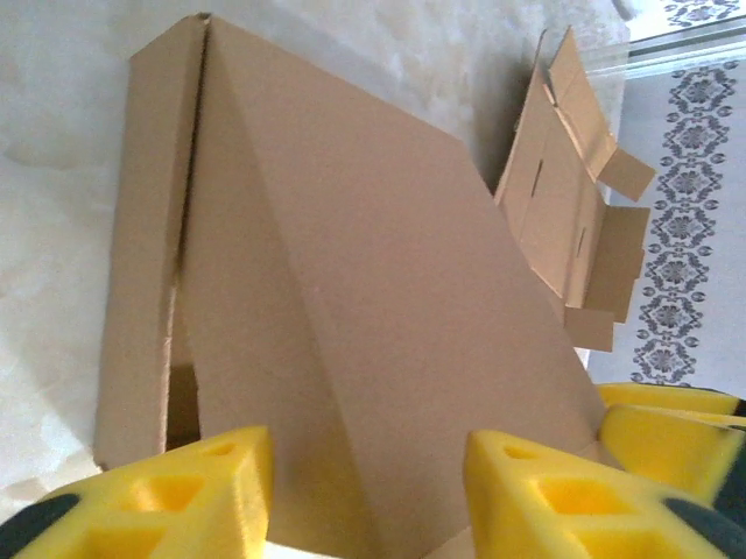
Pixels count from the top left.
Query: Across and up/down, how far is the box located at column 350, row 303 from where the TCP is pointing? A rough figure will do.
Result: 0 cm left / 2 cm up
